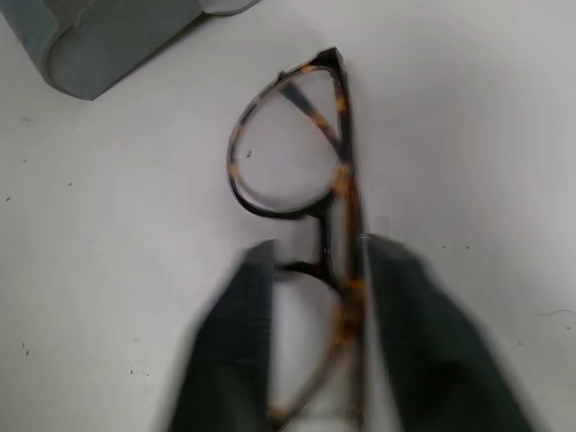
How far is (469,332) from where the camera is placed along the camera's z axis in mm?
65

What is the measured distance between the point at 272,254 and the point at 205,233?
45mm

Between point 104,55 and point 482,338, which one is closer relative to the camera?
point 482,338

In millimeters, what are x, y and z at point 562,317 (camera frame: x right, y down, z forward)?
(83, 31, 105)

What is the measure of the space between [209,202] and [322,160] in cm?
4.3

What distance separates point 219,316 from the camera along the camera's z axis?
0.070 m

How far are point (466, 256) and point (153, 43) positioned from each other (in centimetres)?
14.2

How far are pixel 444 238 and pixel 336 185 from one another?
3.9cm

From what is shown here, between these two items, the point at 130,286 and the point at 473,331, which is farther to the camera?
the point at 130,286

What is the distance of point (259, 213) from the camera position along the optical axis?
12.5 cm

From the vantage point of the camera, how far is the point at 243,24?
0.476 ft

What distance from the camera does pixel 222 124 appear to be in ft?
0.444

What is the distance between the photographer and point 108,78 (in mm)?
143

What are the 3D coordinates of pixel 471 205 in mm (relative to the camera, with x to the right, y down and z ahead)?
(62, -3, 118)

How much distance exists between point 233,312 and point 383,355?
0.034m

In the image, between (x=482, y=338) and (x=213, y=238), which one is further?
(x=213, y=238)

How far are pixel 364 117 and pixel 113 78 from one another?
4.01 inches

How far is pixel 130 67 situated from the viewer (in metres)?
0.144

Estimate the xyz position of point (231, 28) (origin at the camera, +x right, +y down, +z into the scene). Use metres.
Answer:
(-0.022, -0.077, 0.145)

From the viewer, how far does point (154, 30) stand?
13.9 centimetres

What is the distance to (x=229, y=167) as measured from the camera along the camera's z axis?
13.1cm
